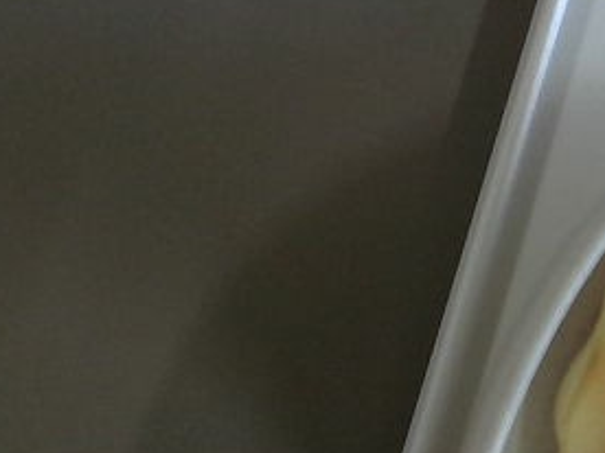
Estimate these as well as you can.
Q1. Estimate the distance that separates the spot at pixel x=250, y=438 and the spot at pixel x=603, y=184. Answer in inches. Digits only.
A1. 3.6

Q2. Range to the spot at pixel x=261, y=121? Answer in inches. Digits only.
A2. 8.2

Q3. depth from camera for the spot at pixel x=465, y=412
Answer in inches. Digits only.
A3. 8.5

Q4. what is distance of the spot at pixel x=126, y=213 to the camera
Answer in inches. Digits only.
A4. 8.1

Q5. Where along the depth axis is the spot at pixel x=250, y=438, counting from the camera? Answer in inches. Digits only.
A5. 8.4

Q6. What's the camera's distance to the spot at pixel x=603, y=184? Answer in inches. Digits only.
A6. 8.7

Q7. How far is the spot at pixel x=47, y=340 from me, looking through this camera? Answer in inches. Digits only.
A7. 8.1

